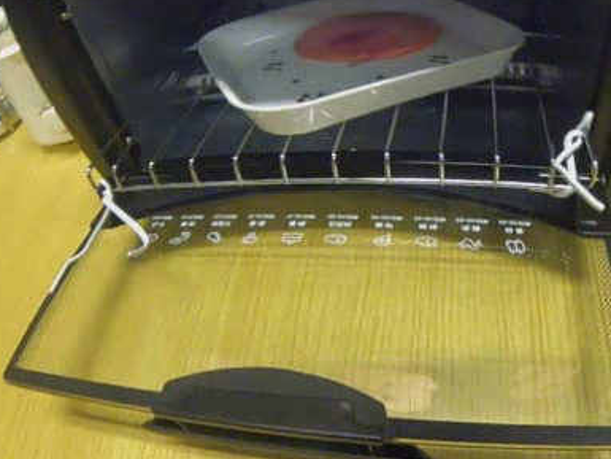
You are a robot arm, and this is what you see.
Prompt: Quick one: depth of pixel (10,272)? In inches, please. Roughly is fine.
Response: 13

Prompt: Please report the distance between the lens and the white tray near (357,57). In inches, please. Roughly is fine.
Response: 10

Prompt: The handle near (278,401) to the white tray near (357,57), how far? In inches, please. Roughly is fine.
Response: 8

